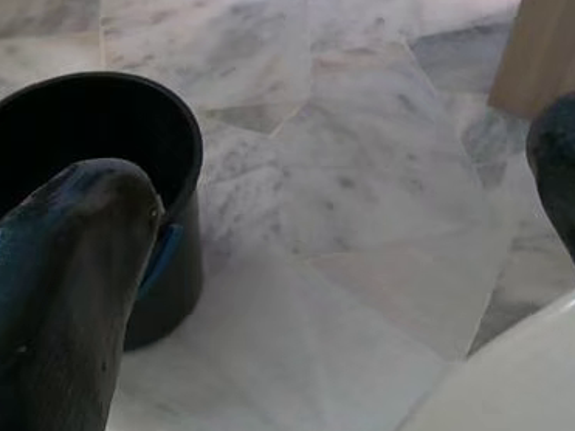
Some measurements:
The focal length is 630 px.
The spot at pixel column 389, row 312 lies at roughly 895 mm from the camera.
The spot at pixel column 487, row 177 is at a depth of 1035 mm.
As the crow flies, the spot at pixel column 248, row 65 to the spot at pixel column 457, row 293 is 599 mm.
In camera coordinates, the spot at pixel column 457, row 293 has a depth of 911 mm.
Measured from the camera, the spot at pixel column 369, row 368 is 850 mm away.
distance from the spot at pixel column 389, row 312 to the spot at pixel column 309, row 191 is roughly 245 mm
